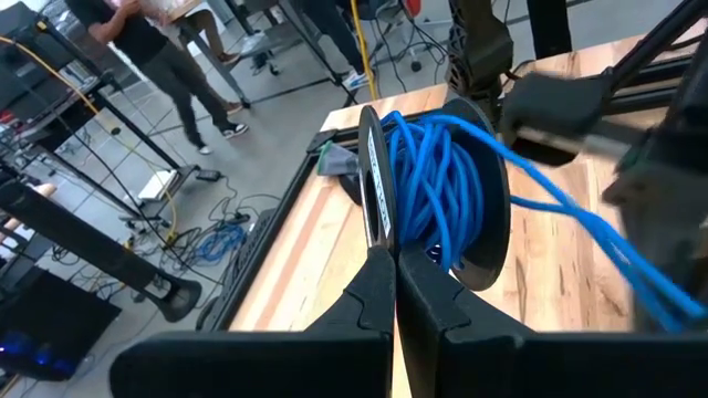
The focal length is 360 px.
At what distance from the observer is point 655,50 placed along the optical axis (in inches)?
16.68

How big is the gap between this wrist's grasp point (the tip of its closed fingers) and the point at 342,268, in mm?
451

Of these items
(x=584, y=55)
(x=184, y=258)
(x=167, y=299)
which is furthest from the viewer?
(x=184, y=258)

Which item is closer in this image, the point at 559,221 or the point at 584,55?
the point at 559,221

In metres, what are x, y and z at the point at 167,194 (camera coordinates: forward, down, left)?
(2.727, -0.063, 1.446)

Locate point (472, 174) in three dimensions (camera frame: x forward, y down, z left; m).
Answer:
(0.123, -0.010, -0.040)

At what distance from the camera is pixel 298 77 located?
10.926 ft

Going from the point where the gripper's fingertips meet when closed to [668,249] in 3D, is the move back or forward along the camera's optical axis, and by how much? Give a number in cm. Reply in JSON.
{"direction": "forward", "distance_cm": 4.4}

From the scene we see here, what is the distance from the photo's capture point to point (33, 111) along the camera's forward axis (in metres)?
2.121

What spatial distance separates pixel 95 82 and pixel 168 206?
950mm

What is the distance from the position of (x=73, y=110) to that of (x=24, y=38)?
429 millimetres

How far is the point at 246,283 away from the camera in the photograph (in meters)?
0.620

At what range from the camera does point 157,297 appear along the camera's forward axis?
1933 mm

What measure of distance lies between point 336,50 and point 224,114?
114.1 cm

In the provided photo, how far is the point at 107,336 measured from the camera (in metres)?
2.138

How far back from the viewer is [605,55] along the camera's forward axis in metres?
0.580

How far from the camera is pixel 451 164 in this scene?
0.122m

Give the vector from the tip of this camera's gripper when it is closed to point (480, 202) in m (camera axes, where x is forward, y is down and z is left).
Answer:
(0.012, -0.019, -0.032)

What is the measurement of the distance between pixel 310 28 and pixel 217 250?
73.63 inches

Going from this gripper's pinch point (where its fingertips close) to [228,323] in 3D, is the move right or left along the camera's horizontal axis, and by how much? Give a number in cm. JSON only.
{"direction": "left", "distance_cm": 22.1}

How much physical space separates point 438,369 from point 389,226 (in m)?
0.053

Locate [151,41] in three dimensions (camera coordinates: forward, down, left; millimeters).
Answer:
(2513, -1139, 1457)

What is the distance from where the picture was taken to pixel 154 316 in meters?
2.065

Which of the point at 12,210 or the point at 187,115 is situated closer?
the point at 12,210

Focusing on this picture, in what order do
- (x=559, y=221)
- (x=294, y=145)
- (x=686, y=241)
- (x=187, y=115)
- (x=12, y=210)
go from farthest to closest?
(x=187, y=115), (x=294, y=145), (x=12, y=210), (x=559, y=221), (x=686, y=241)

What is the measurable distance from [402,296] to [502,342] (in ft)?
0.142

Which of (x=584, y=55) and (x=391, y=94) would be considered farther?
(x=391, y=94)
